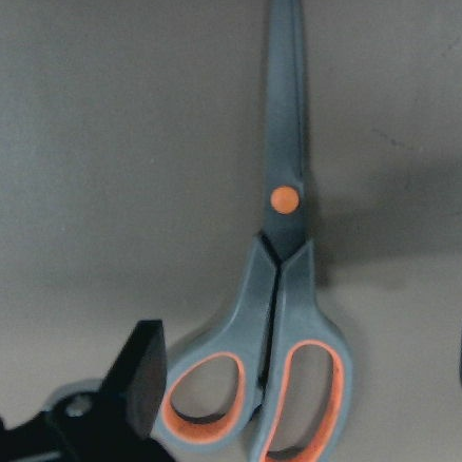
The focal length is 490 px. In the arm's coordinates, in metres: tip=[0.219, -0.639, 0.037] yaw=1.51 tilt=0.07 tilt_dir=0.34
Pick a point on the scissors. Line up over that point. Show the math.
Scissors: pixel (274, 313)
Spot straight below the gripper: (307, 291)
Offset right in the image ≈ -0.012 m
Offset up in the image ≈ -0.010 m
Image right, in the arm's axes = (cos(yaw), sin(yaw)) = (cos(1.51), sin(1.51)) = (0.061, 0.998)
Image up, in the arm's axes = (-sin(yaw), cos(yaw)) = (-0.998, 0.061)
Move = offset right * image right + offset up * image up = -0.012 * (0.061, 0.998) + (-0.010) * (-0.998, 0.061) = (0.009, -0.013) m
Target = tip + move = (0.219, -0.639) + (0.009, -0.013) = (0.228, -0.652) m
Length of the move = sqrt(0.009^2 + (-0.013)^2) = 0.016 m
Lined up to begin with (within 0.02 m)? 0.016 < 0.02, so yes
